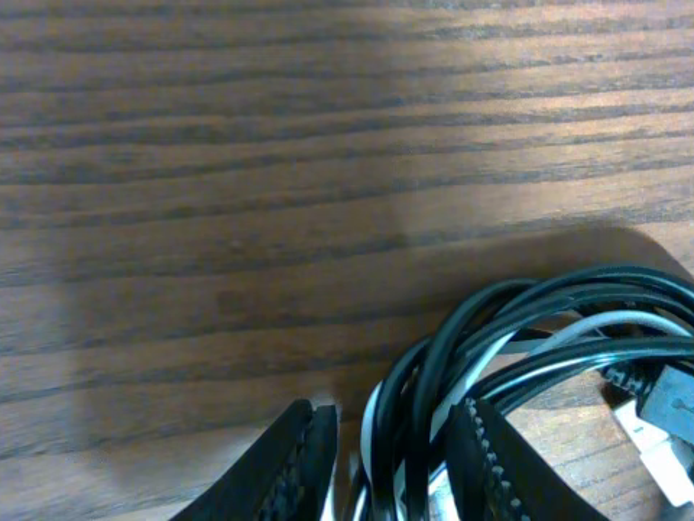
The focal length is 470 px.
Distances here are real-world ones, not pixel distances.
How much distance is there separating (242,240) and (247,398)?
0.111ft

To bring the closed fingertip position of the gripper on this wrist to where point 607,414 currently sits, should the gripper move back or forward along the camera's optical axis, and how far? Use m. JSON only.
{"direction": "forward", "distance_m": 0.024}

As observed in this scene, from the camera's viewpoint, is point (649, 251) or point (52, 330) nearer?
point (52, 330)

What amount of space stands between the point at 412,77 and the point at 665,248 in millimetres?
81

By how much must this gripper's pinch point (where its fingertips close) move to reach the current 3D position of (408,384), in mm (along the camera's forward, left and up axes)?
(4, -5, 8)

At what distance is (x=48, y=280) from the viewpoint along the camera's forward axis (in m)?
0.096

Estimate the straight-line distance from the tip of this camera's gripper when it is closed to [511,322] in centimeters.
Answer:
3.4

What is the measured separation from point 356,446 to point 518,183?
0.237ft

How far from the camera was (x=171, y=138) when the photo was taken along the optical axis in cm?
9.7

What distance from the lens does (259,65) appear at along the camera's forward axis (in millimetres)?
98

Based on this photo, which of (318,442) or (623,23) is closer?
(318,442)

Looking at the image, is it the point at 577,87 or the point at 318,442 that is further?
the point at 577,87

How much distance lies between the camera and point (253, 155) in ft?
0.326

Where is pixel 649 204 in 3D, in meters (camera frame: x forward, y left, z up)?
(0.115, -0.079, 0.015)

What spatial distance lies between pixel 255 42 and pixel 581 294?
88 millimetres

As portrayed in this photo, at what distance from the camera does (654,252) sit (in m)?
0.117

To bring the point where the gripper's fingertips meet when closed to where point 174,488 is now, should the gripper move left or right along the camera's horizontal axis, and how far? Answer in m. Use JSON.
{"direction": "left", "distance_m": 0.045}

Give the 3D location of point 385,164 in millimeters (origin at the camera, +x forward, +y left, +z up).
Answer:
(104, -9, 21)

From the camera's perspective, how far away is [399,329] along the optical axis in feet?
0.352

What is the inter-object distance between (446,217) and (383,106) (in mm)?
28

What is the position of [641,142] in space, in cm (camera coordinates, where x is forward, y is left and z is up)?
(11.4, -7.6, 3.0)

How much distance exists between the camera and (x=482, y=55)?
10.5 centimetres

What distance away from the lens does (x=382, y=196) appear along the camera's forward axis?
10.4 centimetres

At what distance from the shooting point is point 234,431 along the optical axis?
10.3 cm

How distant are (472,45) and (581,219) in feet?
0.163
